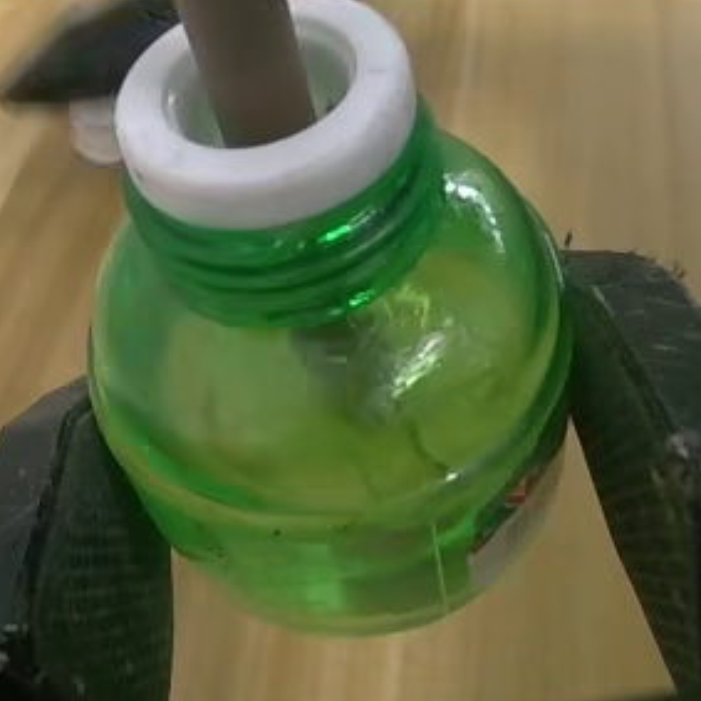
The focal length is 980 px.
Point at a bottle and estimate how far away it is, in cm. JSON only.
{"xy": [330, 330], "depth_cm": 7.6}
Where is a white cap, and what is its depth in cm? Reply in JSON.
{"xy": [281, 182], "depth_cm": 6.6}
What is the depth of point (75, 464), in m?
0.080
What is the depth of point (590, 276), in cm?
8.9
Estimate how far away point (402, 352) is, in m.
0.076
